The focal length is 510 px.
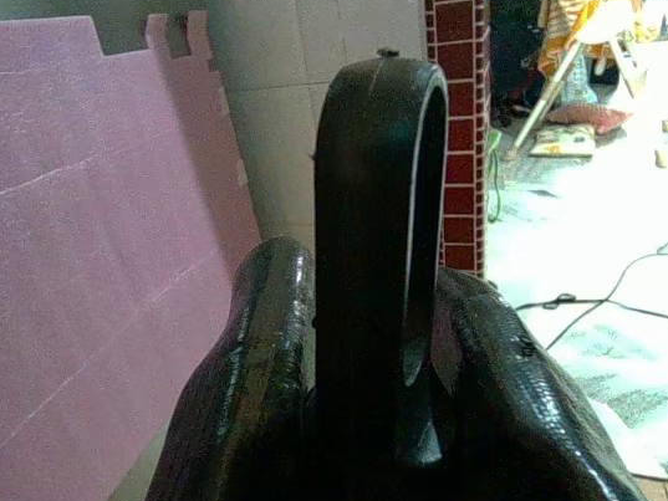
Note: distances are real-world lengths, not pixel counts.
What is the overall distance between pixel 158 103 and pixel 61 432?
359mm

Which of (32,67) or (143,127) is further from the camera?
(143,127)

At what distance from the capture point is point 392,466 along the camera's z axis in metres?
0.062

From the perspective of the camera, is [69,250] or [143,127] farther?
[143,127]

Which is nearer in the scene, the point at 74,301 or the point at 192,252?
the point at 74,301

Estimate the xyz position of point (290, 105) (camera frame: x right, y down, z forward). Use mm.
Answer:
(-72, -239, 824)

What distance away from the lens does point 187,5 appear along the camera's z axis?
25.32 inches

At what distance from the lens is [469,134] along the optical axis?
0.734 meters

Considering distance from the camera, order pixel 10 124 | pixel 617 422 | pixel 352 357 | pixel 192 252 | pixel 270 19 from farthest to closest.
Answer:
1. pixel 617 422
2. pixel 270 19
3. pixel 192 252
4. pixel 10 124
5. pixel 352 357

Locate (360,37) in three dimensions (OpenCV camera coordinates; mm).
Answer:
(37, -311, 733)

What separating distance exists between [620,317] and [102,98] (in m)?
1.334

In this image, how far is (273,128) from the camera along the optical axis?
0.854 metres

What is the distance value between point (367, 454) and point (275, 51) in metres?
0.809

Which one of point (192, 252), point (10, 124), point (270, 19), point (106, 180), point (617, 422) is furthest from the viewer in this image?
point (617, 422)

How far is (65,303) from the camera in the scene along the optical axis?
0.450m

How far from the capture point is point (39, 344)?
424 millimetres

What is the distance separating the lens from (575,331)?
131.4cm

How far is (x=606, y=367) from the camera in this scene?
3.910 ft

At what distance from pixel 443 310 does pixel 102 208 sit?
0.488 metres

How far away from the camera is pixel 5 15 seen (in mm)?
407

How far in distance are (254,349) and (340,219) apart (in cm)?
2.1

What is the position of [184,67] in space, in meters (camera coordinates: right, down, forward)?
(-0.188, -0.230, 0.630)

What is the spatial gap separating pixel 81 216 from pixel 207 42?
1.102ft
